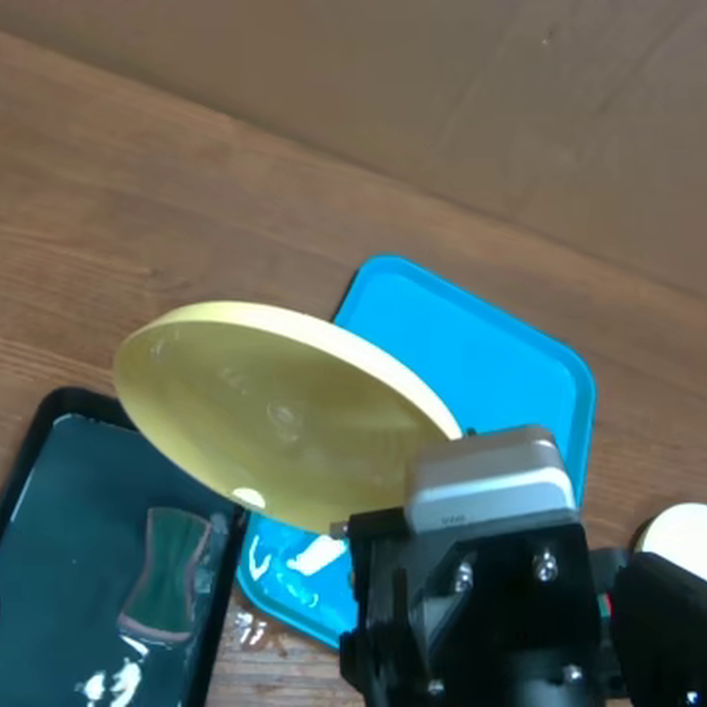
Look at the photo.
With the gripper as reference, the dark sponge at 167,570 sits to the left.
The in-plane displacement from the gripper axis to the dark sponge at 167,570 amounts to 112mm left and 305mm down.
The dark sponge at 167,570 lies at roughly 508mm from the camera.
